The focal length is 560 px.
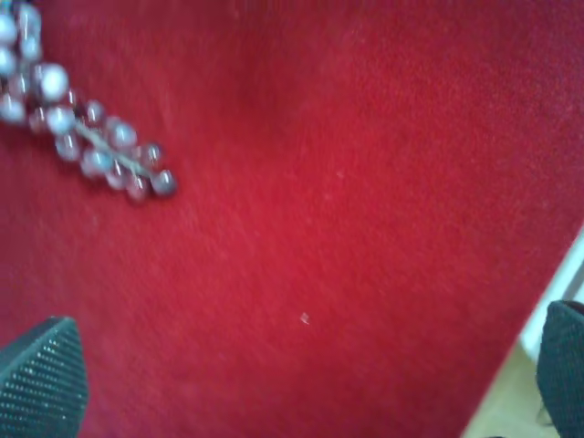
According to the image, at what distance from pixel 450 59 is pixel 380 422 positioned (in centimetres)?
24.1

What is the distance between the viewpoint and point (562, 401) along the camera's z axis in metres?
0.11

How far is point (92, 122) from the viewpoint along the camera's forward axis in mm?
390

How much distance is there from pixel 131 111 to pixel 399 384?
0.27 meters

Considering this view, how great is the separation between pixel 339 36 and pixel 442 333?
0.21m

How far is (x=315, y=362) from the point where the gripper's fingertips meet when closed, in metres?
0.27

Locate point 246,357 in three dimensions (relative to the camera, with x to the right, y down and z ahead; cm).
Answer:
(-3.3, 9.5, 38.7)

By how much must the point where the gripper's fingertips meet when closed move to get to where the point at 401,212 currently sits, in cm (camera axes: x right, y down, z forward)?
(6.6, -3.3, 24.7)

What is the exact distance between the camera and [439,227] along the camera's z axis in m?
0.36

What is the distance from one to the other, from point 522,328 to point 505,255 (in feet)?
0.16

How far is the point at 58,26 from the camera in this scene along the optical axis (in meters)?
0.41

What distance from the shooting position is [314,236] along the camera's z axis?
378 millimetres

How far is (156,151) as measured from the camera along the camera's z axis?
0.37 meters

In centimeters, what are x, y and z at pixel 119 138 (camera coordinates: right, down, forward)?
(-11.8, -5.5, 37.6)

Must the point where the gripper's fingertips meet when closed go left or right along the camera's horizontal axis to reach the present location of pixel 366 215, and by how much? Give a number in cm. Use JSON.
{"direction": "right", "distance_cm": 4.4}

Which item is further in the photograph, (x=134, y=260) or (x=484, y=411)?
(x=134, y=260)

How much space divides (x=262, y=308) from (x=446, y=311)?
123 mm

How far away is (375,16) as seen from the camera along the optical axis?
370 mm

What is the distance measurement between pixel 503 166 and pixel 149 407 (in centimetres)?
29.4

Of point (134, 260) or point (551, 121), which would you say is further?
point (134, 260)

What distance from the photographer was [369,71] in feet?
1.22

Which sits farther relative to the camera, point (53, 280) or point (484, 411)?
point (53, 280)

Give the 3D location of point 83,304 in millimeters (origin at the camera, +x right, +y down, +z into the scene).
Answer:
(-155, 61, 411)

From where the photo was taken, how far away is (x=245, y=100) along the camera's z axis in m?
0.39

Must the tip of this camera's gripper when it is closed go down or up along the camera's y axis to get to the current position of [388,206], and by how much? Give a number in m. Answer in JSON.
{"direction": "up", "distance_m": 0.037}
